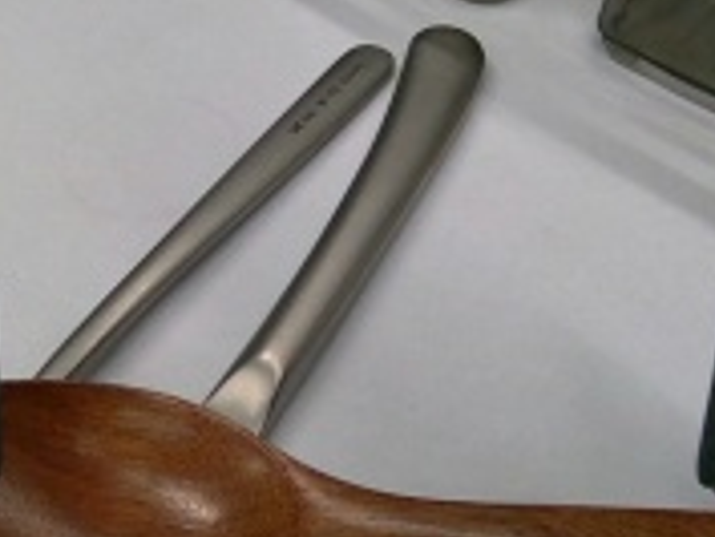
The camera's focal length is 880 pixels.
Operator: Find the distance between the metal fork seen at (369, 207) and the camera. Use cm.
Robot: Approximately 17.1 cm.
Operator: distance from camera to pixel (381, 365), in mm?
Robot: Approximately 155 mm.
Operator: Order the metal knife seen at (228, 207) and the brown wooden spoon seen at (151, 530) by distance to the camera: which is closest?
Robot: The brown wooden spoon.
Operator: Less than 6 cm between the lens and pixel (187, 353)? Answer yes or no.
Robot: No.
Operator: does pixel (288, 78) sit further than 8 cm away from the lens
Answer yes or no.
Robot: Yes.
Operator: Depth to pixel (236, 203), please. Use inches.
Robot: Approximately 6.9 in.
